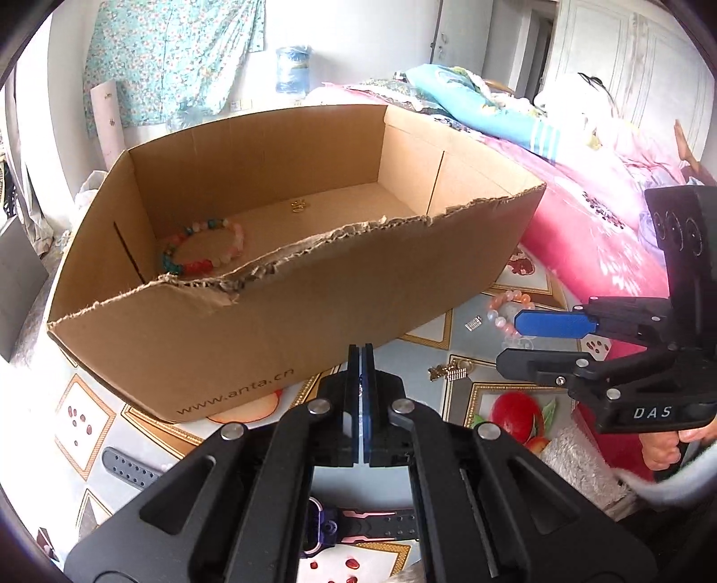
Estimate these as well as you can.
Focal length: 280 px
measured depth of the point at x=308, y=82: 1577 mm
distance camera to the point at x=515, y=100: 825 mm
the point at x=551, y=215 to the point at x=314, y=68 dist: 2116 mm
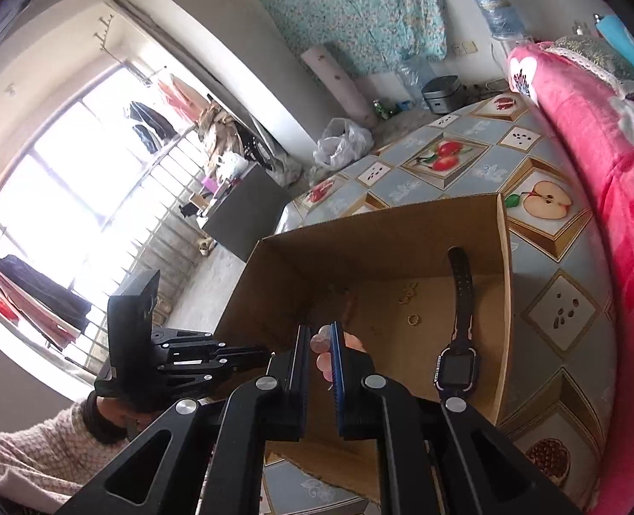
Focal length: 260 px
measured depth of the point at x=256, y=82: 1426 mm
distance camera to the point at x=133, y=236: 2027 mm
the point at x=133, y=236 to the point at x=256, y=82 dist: 1733 mm
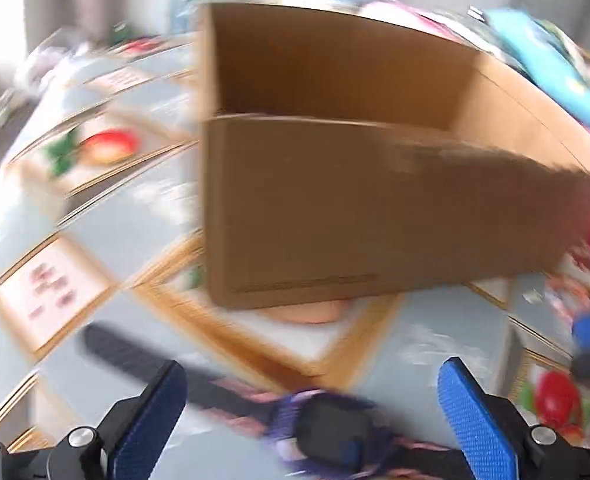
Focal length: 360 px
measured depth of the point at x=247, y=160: 121 mm
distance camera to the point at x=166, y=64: 405 mm
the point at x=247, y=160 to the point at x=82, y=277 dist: 136 mm
